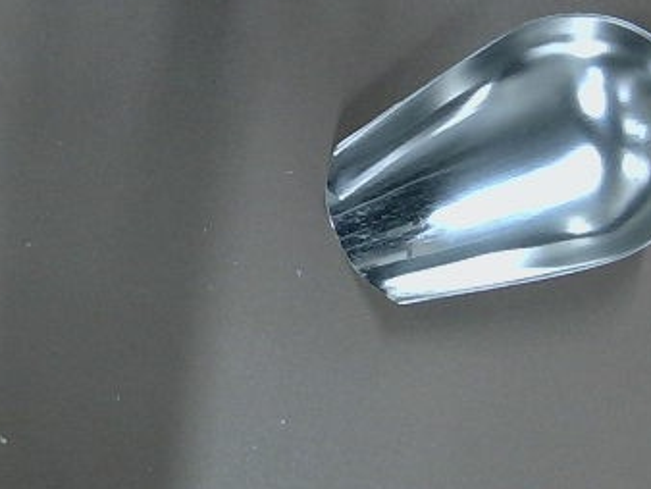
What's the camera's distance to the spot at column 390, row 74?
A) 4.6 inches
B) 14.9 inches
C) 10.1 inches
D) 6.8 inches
B) 14.9 inches
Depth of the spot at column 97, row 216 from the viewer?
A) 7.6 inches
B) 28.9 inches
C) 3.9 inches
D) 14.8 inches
D) 14.8 inches
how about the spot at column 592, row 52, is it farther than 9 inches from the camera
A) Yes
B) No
A) Yes
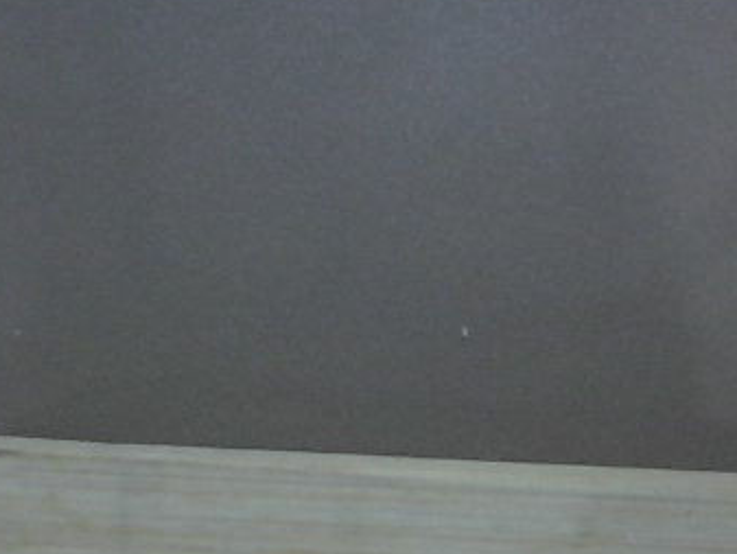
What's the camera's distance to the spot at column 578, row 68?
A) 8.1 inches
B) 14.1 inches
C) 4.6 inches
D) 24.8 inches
A) 8.1 inches
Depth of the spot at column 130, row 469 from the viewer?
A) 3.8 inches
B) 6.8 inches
B) 6.8 inches
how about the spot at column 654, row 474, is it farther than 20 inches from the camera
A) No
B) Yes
A) No
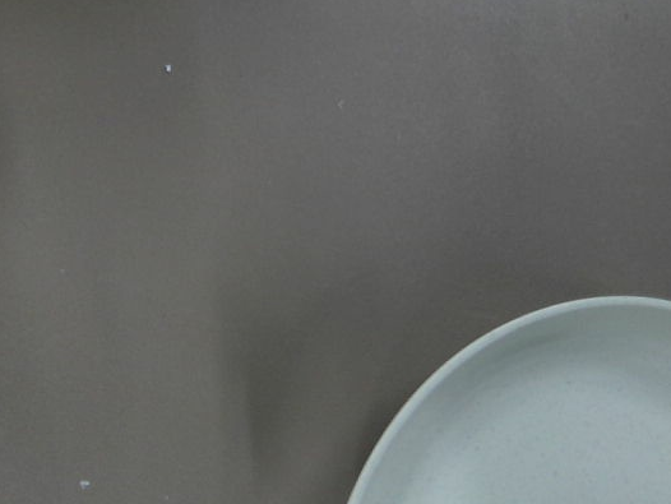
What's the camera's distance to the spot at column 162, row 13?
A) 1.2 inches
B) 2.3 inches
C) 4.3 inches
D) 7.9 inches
D) 7.9 inches
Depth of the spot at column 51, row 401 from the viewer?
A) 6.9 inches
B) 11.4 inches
A) 6.9 inches
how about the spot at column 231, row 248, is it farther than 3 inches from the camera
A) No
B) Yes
B) Yes
